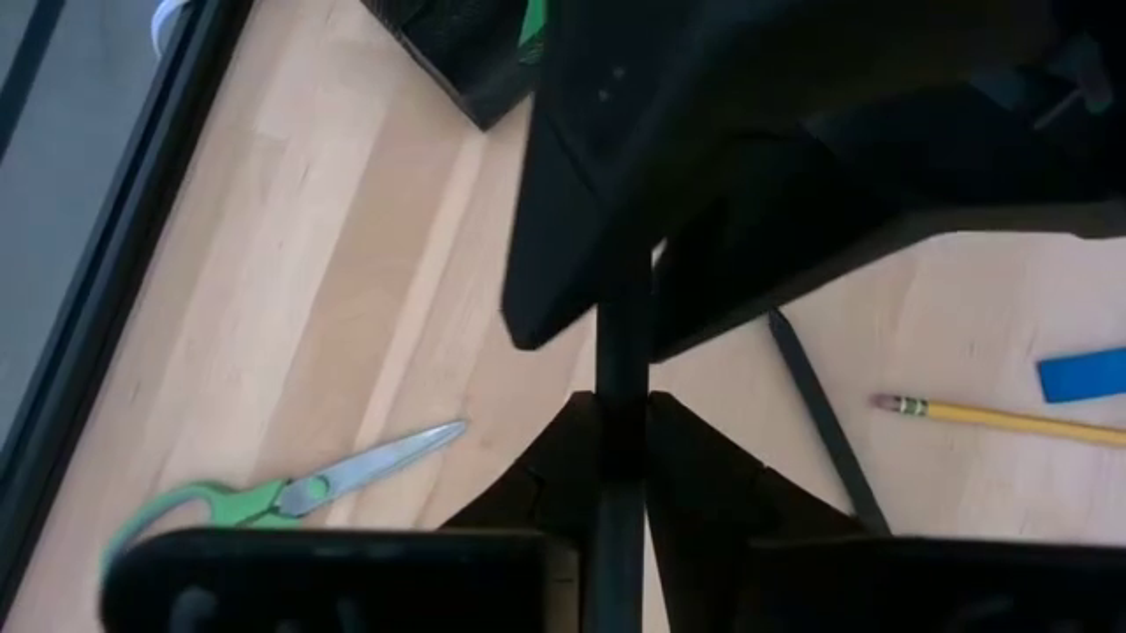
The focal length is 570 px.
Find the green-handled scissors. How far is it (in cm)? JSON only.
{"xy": [268, 507], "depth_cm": 28.1}
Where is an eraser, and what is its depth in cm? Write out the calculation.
Pixel: (1081, 377)
Edge pixels: (1081, 356), (1087, 397)
Apparent size = √((1087 − 1081)² + (397 − 356)²) = 41 px
Physical size ≈ 1.9 cm
Depth = focal length × physical size ÷ apparent size = 570 × 1.9 ÷ 41 = 26.4 cm
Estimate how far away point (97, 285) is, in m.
0.293
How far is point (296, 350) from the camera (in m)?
0.296
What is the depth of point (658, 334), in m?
0.113
